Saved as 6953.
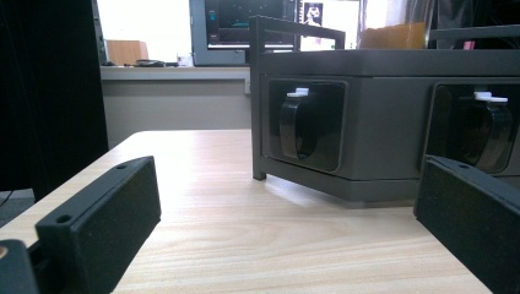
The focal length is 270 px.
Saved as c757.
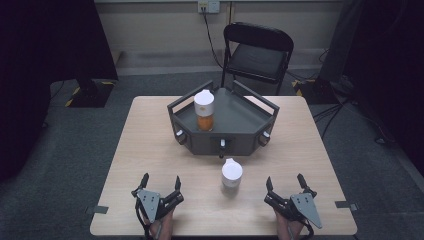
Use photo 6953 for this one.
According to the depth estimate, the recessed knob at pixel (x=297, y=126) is 9 inches from the camera.
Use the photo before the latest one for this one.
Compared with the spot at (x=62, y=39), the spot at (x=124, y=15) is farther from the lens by 89 inches.
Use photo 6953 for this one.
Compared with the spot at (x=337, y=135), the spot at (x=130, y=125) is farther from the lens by 53 inches.
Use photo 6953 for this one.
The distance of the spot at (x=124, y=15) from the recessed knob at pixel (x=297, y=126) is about 157 inches.
